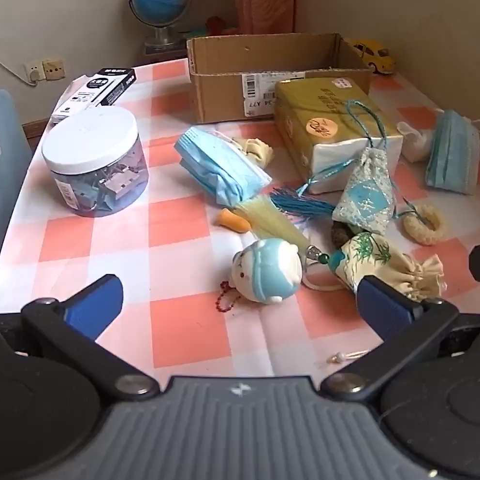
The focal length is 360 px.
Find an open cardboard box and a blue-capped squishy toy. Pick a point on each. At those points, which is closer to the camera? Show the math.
Open cardboard box: at (244, 86), depth ≈ 40.7 cm
Blue-capped squishy toy: at (269, 270), depth ≈ 23.4 cm
Depths: 23.4 < 40.7
Closer to the camera: blue-capped squishy toy
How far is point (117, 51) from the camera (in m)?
1.313
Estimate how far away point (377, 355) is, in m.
0.068
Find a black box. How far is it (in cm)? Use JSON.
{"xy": [98, 90], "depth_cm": 50.1}
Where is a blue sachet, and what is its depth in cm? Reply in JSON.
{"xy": [366, 195], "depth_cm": 28.8}
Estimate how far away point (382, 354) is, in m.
0.068
